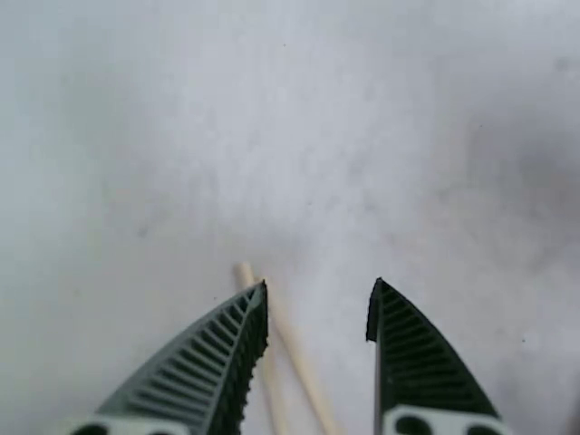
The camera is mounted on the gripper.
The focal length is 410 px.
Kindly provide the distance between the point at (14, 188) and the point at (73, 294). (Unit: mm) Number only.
52
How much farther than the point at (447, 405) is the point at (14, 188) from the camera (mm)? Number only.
85
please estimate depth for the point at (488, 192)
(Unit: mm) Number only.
153
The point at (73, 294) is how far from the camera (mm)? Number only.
166
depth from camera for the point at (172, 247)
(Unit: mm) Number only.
163
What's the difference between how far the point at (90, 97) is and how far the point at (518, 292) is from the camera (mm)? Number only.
23
